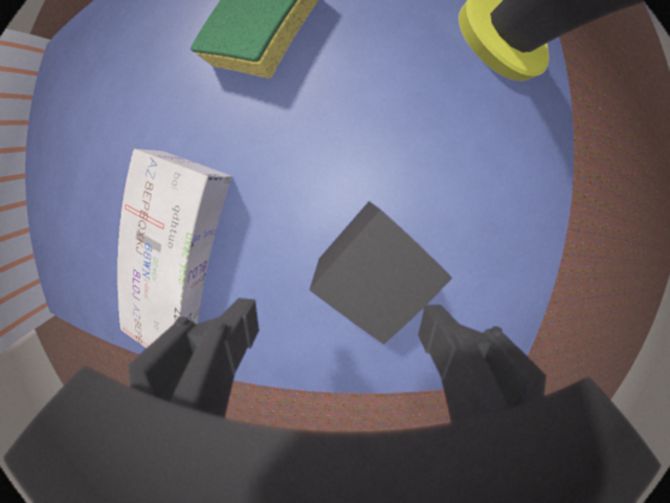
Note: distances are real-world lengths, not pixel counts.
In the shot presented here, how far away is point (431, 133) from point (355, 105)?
5.9 centimetres

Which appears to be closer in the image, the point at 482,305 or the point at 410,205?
the point at 410,205

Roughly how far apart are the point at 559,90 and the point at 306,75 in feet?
0.799

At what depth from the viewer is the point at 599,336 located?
118.2cm

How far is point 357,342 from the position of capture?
20.7cm

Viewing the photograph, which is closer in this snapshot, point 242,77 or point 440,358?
point 440,358

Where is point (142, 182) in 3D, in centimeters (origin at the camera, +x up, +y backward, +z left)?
(4.9, -13.5, 13.7)

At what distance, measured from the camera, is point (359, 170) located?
0.549 ft

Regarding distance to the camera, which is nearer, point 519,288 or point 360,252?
point 360,252

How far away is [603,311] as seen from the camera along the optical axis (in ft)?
3.645

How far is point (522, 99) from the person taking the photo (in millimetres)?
141

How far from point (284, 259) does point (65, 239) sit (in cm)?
33.0

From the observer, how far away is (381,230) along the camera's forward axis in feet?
0.398

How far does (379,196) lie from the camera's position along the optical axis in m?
0.172

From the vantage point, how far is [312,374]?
8.64 inches

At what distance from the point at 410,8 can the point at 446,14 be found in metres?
0.032

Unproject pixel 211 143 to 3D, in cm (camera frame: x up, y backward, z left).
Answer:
(8.4, -16.3, 9.6)
